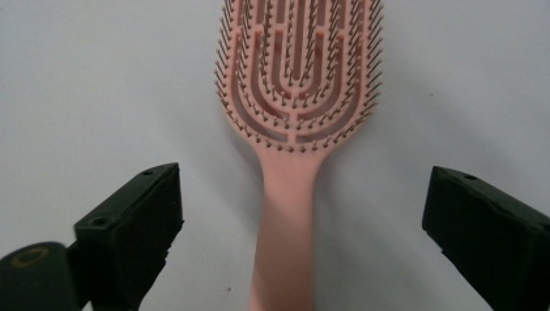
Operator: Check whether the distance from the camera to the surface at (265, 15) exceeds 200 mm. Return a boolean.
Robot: false
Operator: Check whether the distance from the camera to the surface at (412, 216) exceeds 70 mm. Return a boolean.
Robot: true
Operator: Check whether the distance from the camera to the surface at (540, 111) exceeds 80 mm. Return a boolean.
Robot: true
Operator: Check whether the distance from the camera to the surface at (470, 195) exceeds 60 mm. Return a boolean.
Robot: true
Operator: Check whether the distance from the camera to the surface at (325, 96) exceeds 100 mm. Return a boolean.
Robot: true
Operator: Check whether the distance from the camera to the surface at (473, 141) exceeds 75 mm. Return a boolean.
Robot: true
